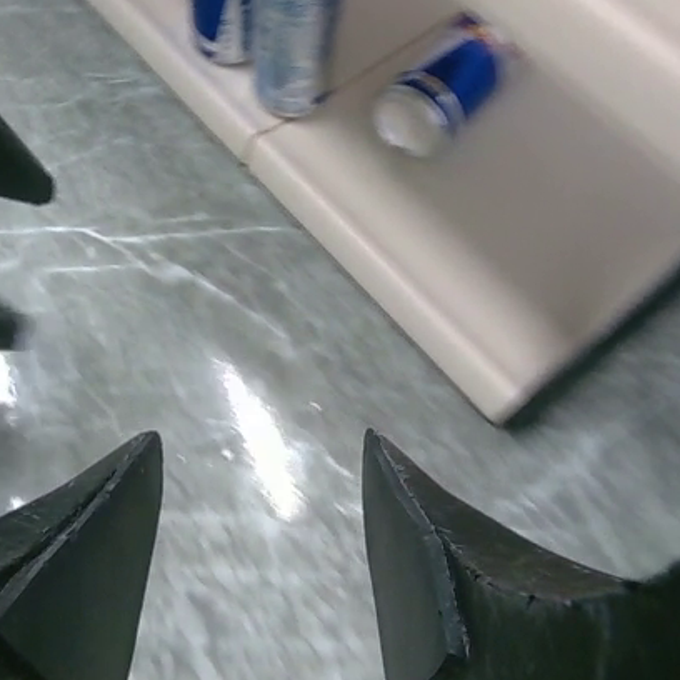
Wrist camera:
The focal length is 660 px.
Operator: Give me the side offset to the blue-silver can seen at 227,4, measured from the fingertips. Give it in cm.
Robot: Close to 3.1 centimetres to the left.
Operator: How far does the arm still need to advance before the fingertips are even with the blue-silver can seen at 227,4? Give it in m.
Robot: 0.345 metres forward.
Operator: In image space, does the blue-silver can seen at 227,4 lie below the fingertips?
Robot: No.
